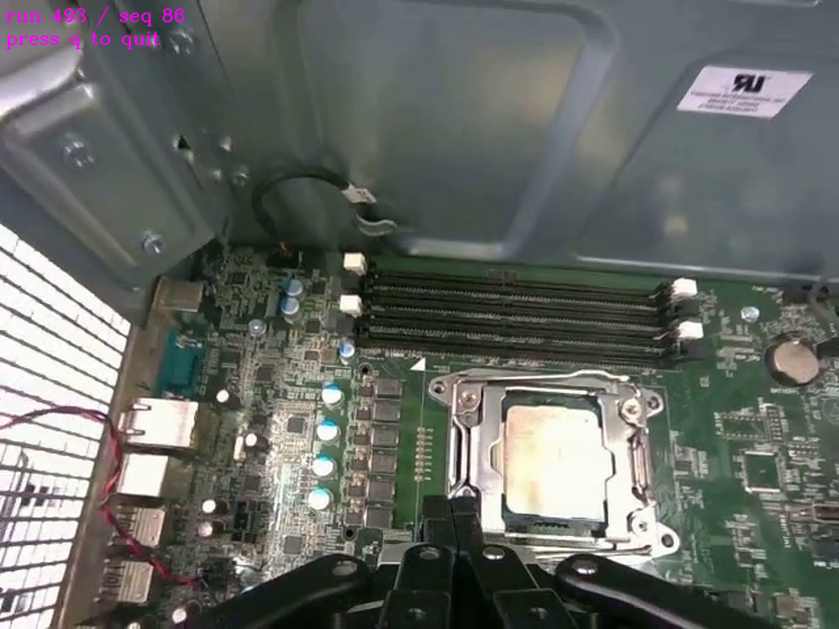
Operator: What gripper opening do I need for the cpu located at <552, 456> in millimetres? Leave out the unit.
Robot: 45
